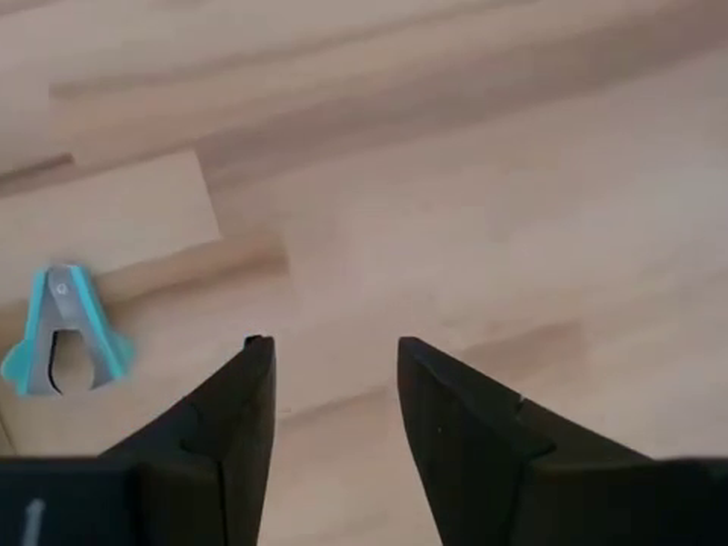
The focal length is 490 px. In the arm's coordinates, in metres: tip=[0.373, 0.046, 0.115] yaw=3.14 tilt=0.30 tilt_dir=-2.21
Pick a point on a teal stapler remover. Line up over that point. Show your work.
Teal stapler remover: pixel (64, 305)
Where the gripper would land: (268, 291)
Gap right in the image ≈ -0.089 m
Gap up in the image ≈ -0.002 m
Image right, in the arm's axes = (cos(yaw), sin(yaw)) = (cos(3.14), sin(3.14)) = (-1.000, 0.002)
Image up, in the arm's axes = (-sin(yaw), cos(yaw)) = (-0.002, -1.000)
Move = gap right × image right + gap up × image up = -0.089 × (-1.000, 0.002) + (-0.002) × (-0.002, -1.000) = (0.089, 0.002) m
New position = tip + move = (0.373, 0.046) + (0.089, 0.002) = (0.462, 0.048) m
Length of the move = √(0.089² + 0.002²) = 0.089 m
Lined up before the move (within 0.02 m)? 0.089 ≥ 0.02, so no
